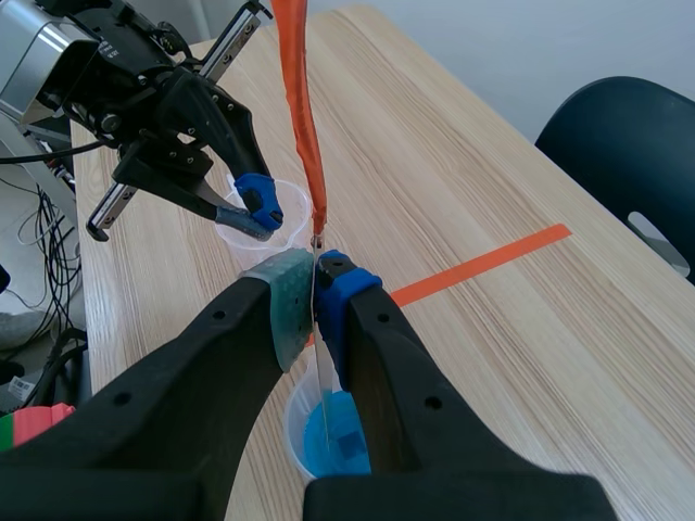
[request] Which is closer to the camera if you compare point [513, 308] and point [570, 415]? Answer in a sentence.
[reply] Point [570, 415] is nearer the lens.
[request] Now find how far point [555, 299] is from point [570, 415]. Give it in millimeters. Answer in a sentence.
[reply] I get 121 mm.
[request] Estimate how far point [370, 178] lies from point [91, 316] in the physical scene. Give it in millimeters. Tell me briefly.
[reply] Around 369 mm, point to point.
